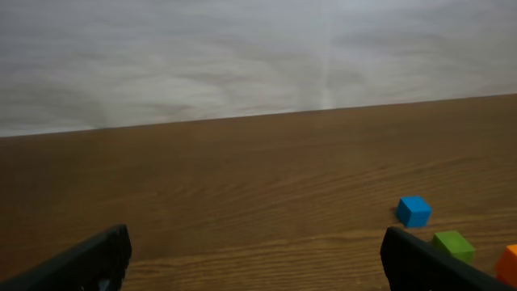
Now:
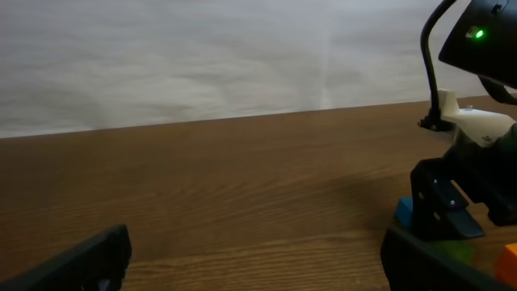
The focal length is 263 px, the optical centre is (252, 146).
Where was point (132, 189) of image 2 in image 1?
[132, 188]
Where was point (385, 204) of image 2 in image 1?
[386, 204]
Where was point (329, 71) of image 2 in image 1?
[330, 71]
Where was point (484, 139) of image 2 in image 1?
moved
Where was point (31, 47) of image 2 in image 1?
[32, 46]
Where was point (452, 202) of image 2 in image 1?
moved
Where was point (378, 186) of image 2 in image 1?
[379, 186]
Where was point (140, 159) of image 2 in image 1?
[140, 159]
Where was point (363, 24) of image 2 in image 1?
[364, 24]
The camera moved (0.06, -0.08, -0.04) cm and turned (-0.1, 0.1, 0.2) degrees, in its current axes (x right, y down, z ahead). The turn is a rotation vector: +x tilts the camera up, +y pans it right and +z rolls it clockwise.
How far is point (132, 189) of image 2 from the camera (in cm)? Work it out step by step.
Same point in image 1: (132, 188)
Lens distortion: small
Corrected for the turn = (132, 188) rotated by (0.1, -0.1, -0.2) degrees = (132, 188)
Parallax in y = 188 − 189 = -1 px, too small to triangulate
Depth ≈ 40.9 cm
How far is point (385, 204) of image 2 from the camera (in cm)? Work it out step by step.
Same point in image 1: (386, 204)
Lens distortion: small
Corrected for the turn = (386, 204) rotated by (0.1, -0.1, -0.2) degrees = (386, 203)
Parallax in x = 386 − 385 = 1 px, too small to triangulate
Depth ≈ 35.8 cm
